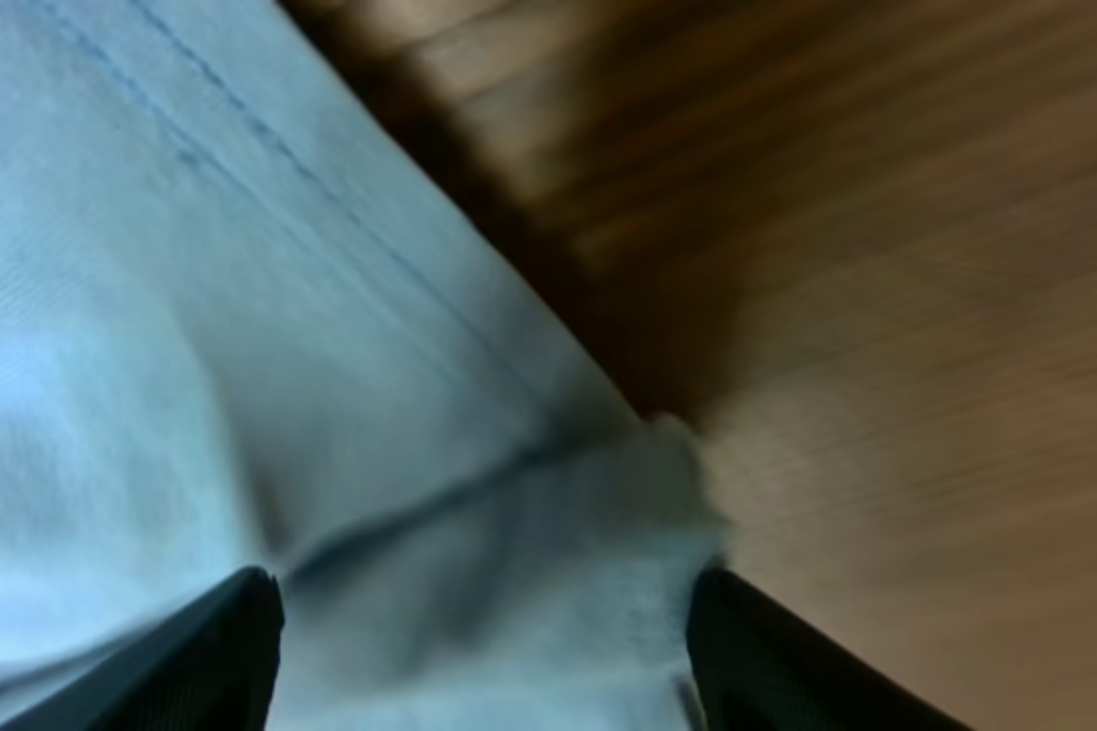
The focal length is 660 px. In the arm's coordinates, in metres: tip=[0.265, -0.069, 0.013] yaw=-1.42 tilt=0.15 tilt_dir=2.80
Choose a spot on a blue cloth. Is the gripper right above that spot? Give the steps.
Blue cloth: pixel (208, 366)
Going straight down, the gripper lands at: (491, 508)
Offset right in the picture ≈ -0.043 m
Offset up in the picture ≈ 0.027 m
Picture right, in the arm's axes = (cos(yaw), sin(yaw)) = (cos(-1.42), sin(-1.42)) = (0.150, -0.989)
Picture up, in the arm's axes = (-sin(yaw), cos(yaw)) = (0.989, 0.150)
Move = offset right × picture right + offset up × picture up = -0.043 × (0.150, -0.989) + 0.027 × (0.989, 0.150) = (0.020, 0.047) m
Target = tip + move = (0.265, -0.069) + (0.020, 0.047) = (0.285, -0.022) m
Length of the move = √(0.020² + 0.047²) = 0.051 m
Lined up (within 0.02 m)? 0.051 ≥ 0.02, so no
